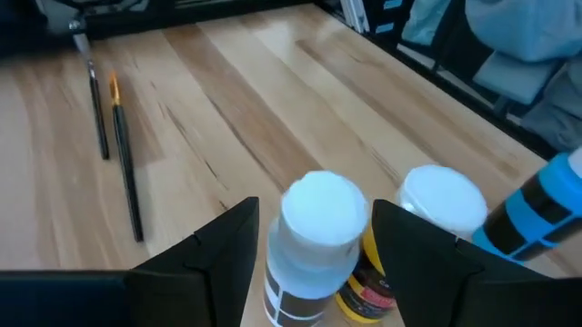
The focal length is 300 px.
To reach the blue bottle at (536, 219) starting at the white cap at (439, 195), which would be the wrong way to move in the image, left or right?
left
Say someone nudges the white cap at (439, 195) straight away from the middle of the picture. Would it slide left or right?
right
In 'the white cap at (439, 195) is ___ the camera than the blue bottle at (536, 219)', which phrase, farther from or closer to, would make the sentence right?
closer to
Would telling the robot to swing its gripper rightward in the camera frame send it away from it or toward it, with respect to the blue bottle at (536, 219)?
toward it
